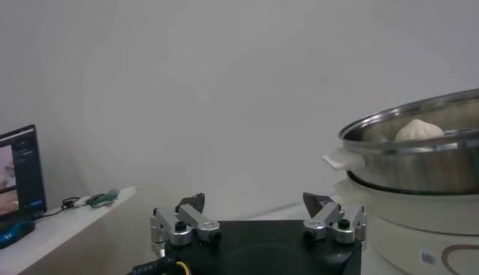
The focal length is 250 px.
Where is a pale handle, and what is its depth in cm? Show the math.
Location: (343, 160)
Edge pixels: (323, 158), (363, 158)
Apparent size = 363 - 323 = 40 px
Physical size ≈ 6.8 cm
Distance from the camera = focal length × physical size / apparent size = 250 × 6.8 / 40 = 42.5 cm
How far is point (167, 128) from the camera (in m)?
0.745
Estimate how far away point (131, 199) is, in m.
0.797
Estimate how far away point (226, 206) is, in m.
0.772
